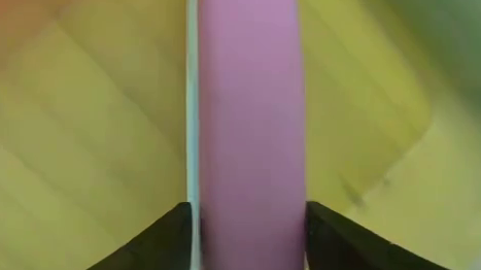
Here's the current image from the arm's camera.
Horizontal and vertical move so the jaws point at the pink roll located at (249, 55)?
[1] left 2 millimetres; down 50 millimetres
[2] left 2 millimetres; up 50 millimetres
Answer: 2
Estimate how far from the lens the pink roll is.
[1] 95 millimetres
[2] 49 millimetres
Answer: 1
